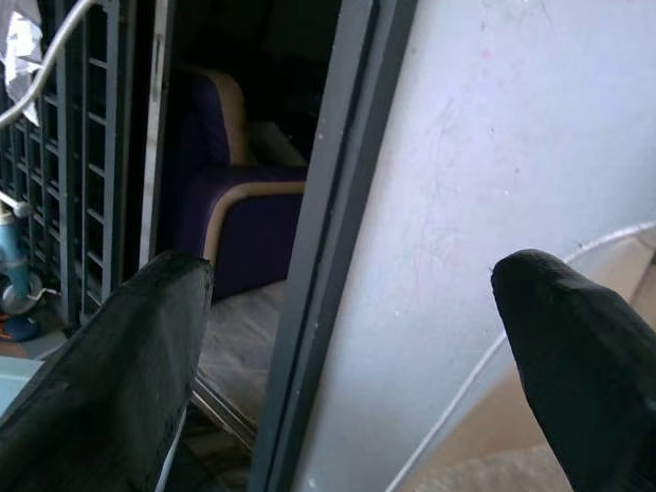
Operator: The white wall located at (496, 128) is how far from the camera?
Robot: 49.6 cm.
Operator: If you measured from the camera, how much farther would pixel (426, 139) be than pixel (611, 189)?
Robot: 12.0 cm.
Operator: For this photo, is pixel (450, 290) or pixel (92, 238) closer to the camera?
Robot: Pixel (450, 290).
